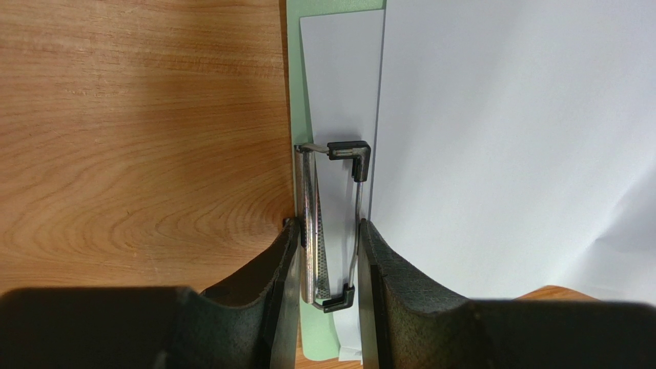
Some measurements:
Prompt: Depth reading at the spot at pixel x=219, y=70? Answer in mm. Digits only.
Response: 107

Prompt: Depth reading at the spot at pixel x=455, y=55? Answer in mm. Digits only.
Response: 129

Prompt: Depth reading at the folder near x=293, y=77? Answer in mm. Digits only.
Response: 116

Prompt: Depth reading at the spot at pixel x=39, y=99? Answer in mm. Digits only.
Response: 94

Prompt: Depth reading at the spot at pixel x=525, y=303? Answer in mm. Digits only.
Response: 33

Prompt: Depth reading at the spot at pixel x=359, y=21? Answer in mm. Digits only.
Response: 113

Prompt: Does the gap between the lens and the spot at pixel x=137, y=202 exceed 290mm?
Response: no

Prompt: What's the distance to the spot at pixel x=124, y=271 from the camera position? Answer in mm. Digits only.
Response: 135

